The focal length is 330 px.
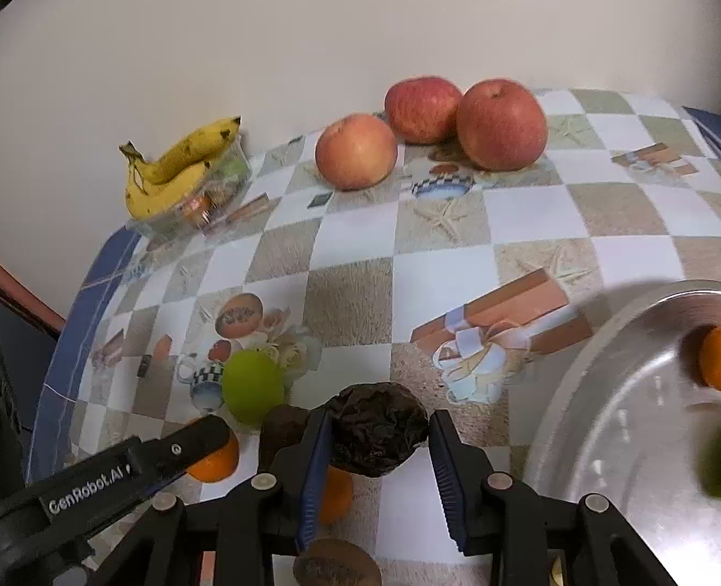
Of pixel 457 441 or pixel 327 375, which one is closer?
pixel 457 441

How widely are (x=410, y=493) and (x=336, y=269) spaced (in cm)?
15.7

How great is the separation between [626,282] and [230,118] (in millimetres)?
442

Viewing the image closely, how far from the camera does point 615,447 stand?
115mm

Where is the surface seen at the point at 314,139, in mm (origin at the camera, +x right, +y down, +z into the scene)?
(-60, -200, 397)

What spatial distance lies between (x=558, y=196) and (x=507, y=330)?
0.384 feet

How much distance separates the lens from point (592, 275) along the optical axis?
0.534ft

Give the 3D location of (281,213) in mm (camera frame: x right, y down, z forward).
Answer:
(-78, -79, 318)

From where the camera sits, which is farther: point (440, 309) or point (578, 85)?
point (578, 85)

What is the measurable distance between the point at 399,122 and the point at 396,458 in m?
0.285

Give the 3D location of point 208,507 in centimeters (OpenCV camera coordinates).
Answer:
(-3.9, 5.2, 6.5)

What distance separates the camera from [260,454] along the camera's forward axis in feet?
0.534

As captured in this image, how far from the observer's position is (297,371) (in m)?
0.212

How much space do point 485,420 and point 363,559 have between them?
0.323ft

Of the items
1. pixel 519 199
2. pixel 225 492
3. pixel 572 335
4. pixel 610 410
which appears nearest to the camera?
pixel 610 410

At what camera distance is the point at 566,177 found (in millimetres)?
216

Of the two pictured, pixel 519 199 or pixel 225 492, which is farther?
pixel 519 199

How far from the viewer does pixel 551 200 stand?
0.674 feet

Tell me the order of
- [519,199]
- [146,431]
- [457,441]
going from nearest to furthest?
[457,441] < [519,199] < [146,431]

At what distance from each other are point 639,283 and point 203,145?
0.421 meters

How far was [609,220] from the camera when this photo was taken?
0.576ft

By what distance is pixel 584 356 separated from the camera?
4.75 inches

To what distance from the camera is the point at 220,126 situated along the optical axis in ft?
1.082
